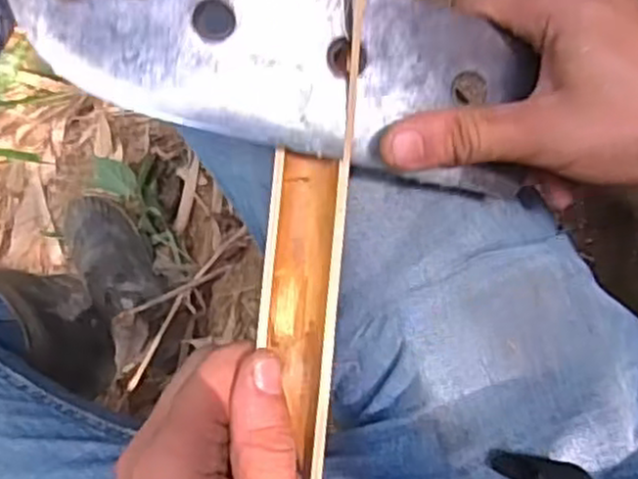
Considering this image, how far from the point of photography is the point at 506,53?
296 mm

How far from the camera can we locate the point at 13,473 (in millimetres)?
426

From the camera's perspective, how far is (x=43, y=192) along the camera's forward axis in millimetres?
1063

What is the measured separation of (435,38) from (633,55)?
0.074 meters

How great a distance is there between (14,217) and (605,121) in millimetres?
977

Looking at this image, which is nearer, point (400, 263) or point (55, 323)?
point (400, 263)

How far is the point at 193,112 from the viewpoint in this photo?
271mm

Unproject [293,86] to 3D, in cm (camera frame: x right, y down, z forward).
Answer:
(-1.0, -5.9, 27.7)

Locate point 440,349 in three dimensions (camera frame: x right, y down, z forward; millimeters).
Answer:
(54, 48, 331)

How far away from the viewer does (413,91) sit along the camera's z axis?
289mm

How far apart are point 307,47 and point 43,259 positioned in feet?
2.624

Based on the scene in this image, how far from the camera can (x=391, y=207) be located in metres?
0.315

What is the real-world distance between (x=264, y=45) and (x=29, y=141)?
3.537 feet

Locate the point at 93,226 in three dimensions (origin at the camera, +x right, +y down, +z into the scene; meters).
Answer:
(-0.280, -0.017, 0.904)

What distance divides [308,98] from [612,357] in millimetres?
188

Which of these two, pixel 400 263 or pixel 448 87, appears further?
pixel 400 263

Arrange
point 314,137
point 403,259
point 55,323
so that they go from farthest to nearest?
point 55,323 → point 403,259 → point 314,137

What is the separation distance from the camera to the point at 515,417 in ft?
1.123

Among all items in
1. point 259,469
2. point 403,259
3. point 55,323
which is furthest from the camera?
point 55,323

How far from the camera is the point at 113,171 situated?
0.928 meters

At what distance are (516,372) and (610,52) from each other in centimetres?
14.9

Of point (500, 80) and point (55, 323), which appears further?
point (55, 323)

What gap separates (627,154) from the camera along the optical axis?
0.258m
